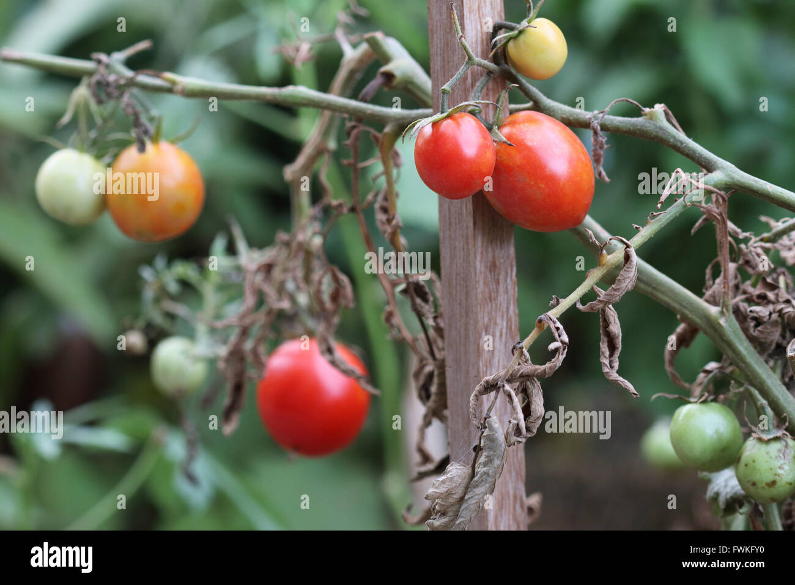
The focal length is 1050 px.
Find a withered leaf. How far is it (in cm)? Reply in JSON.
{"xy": [484, 473], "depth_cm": 32.9}
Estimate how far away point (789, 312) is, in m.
0.365
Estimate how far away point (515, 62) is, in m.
0.348
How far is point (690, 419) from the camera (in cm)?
36.6
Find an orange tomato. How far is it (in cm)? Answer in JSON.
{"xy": [154, 192], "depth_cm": 44.8}
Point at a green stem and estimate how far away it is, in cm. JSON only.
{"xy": [603, 270], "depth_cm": 33.1}
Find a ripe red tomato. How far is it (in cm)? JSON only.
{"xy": [540, 174], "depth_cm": 34.3}
